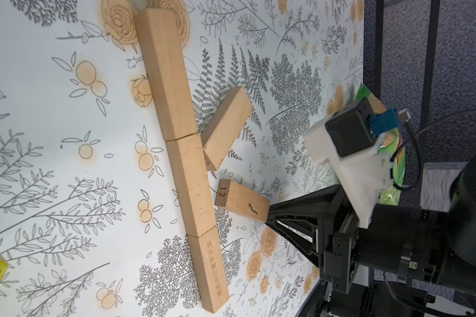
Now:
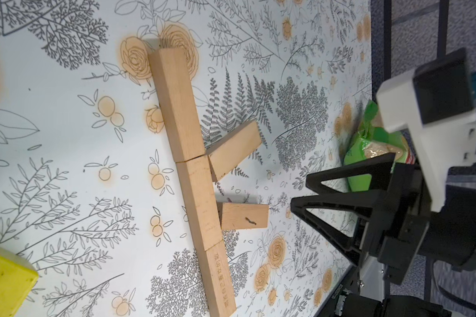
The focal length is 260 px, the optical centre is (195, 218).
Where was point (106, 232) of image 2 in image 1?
[89, 217]
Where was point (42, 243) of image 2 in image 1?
[13, 229]
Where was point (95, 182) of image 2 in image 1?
[74, 161]
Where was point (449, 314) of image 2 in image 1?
[432, 299]
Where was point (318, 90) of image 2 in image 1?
[312, 70]
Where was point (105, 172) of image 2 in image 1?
[86, 149]
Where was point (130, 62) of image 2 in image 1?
[113, 23]
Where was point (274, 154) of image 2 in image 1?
[268, 136]
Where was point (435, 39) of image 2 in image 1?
[426, 23]
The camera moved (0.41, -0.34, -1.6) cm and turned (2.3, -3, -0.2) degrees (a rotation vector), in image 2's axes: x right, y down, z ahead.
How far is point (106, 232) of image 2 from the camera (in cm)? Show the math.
Match in image 1: (89, 217)
Lens distortion: small
Without the rotation = (89, 217) rotated by (-2.3, 3, 0.2) degrees = (104, 227)
Disparity in y = 227 - 232 = -5 px, too small to triangulate
Depth by eye ≈ 18.2 cm
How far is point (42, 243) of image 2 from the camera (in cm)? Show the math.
Match in image 1: (13, 229)
Lens distortion: small
Without the rotation = (13, 229) rotated by (-2.3, 3, 0.2) degrees = (32, 238)
Disparity in x = 32 - 42 = -10 px
Pixels from centre = 32 - 195 = -163 px
Depth = (focal length · move right - pixels from centre · move ahead) / disparity = (260 · 0.41 - (-163) · (-1.6)) / (-10) = (106.6 - 260.8) / (-10) = -154.2 / (-10) = 15.4 cm
